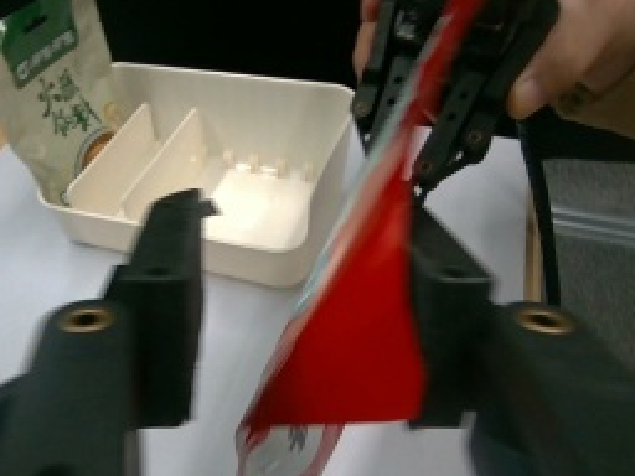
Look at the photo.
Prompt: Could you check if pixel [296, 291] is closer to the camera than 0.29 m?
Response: No.

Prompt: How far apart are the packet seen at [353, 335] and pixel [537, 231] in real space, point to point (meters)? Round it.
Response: 0.39 m.

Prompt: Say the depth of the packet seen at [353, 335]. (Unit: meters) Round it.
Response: 0.09 m.

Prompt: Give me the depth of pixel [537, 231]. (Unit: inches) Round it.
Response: 18 in.

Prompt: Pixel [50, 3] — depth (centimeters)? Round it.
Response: 37 cm.

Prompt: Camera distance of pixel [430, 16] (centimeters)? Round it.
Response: 24 cm.

